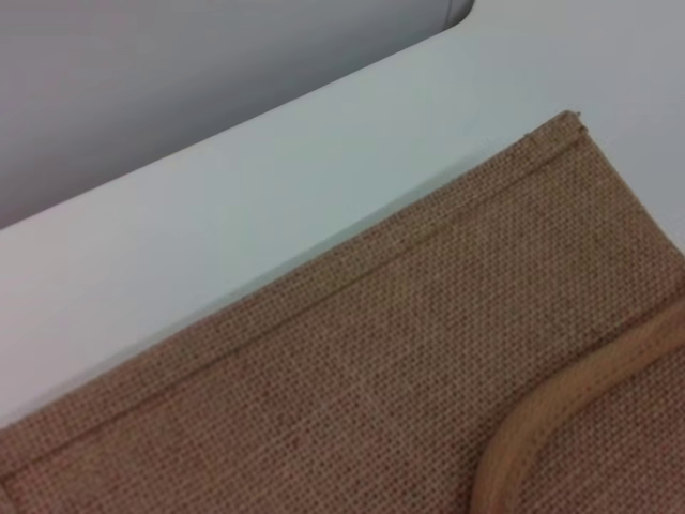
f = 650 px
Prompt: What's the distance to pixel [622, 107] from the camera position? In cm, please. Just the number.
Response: 35.2

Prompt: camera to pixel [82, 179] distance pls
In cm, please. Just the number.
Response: 30.9

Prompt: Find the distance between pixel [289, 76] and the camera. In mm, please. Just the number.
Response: 353

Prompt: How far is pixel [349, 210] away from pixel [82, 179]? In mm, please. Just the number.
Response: 127

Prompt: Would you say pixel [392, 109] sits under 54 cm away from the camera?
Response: Yep.

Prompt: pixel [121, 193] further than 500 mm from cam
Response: Nope.

